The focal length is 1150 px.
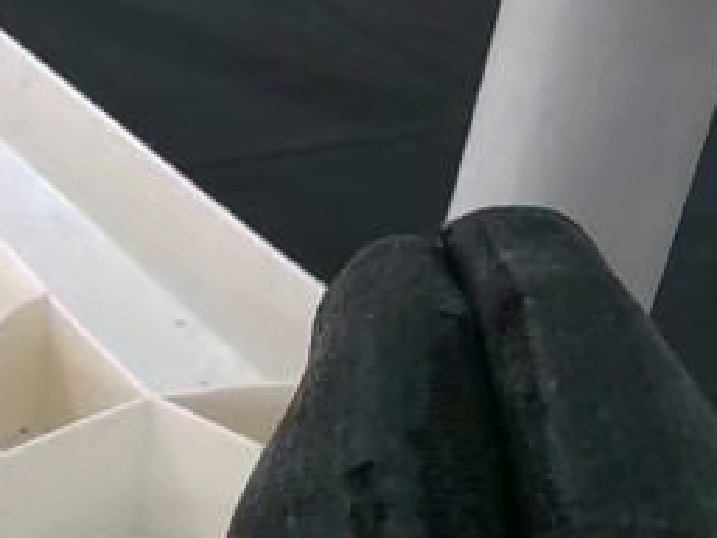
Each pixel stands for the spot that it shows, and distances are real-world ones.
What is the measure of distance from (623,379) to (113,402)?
6.12 inches

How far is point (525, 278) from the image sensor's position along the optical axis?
79mm

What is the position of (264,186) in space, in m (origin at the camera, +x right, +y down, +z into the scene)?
(-0.029, -0.027, 0.366)

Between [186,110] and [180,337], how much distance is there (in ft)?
0.548

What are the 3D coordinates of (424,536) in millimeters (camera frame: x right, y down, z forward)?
(4, 14, 62)

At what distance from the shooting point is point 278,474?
7.0 centimetres

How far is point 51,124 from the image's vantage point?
299mm

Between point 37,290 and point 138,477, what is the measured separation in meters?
0.049

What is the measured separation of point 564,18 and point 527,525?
10.7cm

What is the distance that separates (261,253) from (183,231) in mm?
28

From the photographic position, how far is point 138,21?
18.65 inches

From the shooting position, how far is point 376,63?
19.22 inches

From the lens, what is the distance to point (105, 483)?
195 mm

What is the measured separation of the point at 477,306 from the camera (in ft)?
0.261

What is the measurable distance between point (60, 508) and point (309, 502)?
135 mm

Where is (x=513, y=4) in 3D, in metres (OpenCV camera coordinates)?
(0.023, -0.039, 0.165)

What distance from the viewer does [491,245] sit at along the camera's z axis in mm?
86

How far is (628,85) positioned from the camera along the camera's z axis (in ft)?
0.514
